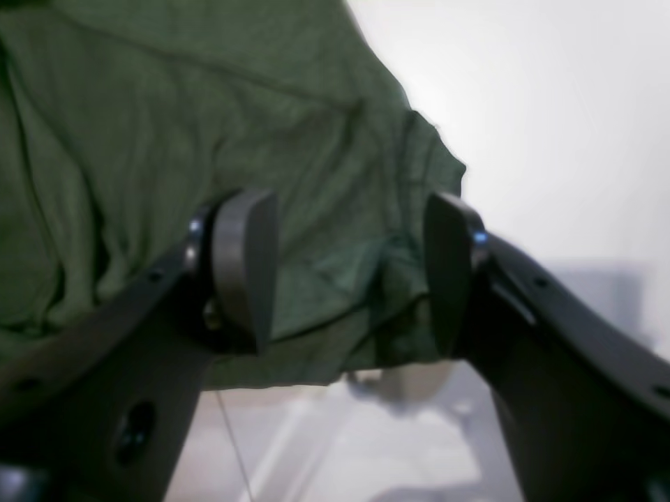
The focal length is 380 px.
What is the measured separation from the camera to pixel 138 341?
2.60 inches

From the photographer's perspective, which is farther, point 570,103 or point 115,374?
point 570,103

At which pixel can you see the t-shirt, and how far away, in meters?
[129,160], 0.254 meters

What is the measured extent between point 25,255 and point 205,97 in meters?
0.200

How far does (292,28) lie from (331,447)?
9.47 inches

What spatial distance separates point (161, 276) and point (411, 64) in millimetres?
162

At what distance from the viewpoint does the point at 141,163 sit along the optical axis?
9.88 inches

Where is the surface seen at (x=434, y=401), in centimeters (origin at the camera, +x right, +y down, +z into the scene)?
(5.5, 8.3, 20.9)

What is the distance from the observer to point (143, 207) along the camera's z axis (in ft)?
0.838

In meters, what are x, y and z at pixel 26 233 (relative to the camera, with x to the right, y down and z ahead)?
(-0.234, -0.014, 0.295)

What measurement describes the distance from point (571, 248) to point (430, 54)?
0.373 ft

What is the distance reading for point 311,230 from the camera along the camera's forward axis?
21.5 cm

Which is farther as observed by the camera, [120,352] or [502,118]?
[502,118]

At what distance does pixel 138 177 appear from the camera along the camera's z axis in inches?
9.99

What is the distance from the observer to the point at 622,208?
0.542 ft

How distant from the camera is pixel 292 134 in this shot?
212mm

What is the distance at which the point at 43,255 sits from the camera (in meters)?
0.292
